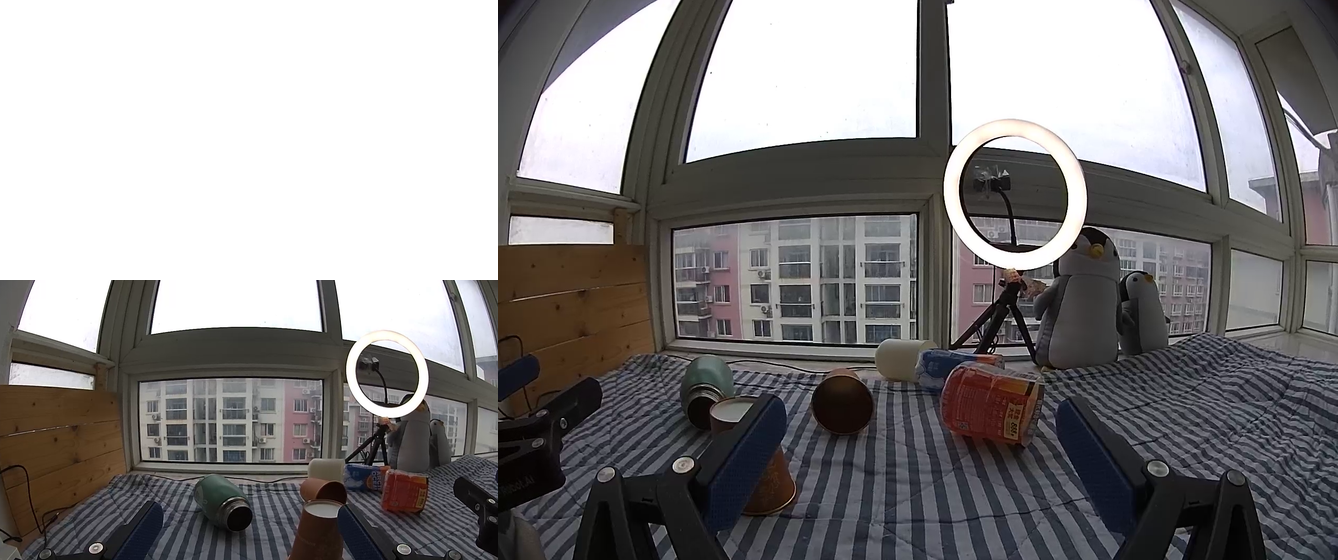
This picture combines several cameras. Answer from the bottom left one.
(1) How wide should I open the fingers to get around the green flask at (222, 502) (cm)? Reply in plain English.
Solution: Width-wise, the green flask at (222, 502) comes in at 7.4 cm.
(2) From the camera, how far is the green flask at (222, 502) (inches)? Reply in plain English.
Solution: The green flask at (222, 502) has a depth from the camera of 12.6 in.
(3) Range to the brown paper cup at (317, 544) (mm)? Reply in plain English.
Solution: The brown paper cup at (317, 544) lies at roughly 207 mm from the camera.
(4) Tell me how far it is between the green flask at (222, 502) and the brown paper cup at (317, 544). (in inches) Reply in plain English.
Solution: The segment joining the green flask at (222, 502) and the brown paper cup at (317, 544) has a length of 6.5 in.
